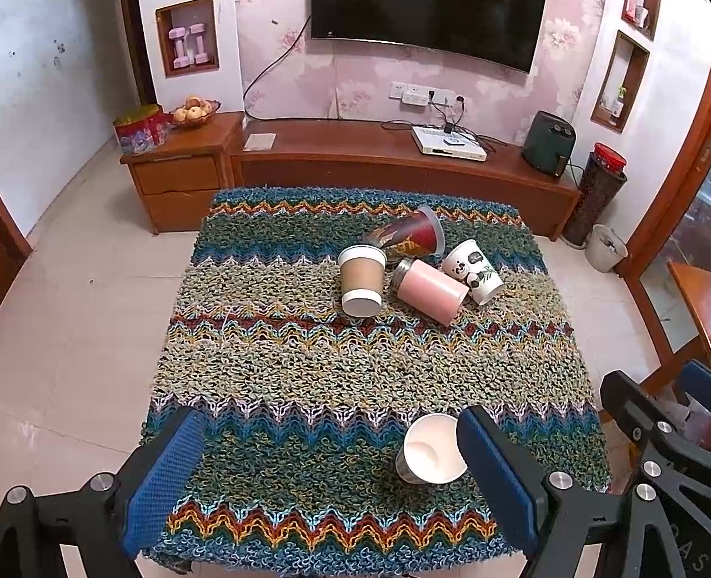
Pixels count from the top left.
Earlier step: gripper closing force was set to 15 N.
> Is the wooden TV cabinet at <382, 164> at less than 300 cm from the camera? Answer yes or no.
Yes.
> What's the distance from my viewpoint to the red cup at <407, 237> in centimeters? Just the number.
51.8
> Not the pixel distance, the real one: how far is the spot at pixel <502, 167> from the checked paper cup at <429, 457> in centimeters? Just the number.
153.2
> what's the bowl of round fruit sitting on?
The wooden cabinet with drawers
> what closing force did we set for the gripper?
The gripper closing force was set to 15 N.
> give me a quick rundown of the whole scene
Two gripper arms reach over a surface covered with a colorful striped knitted cloth holding several cups, some of them lying on their sides. Behind it is a long low wooden TV stand with a white box and cables on top, and a TV on a pink floral wall. Wall niches, a dark green appliance and a wood-framed door are also visible.
> Ranking the checked paper cup at <429, 457> and the spot at pixel <452, 328> by distance from the camera, which comes out farther?
spot at pixel <452, 328>
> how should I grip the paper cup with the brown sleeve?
Gently around the sleeve, without crushing it
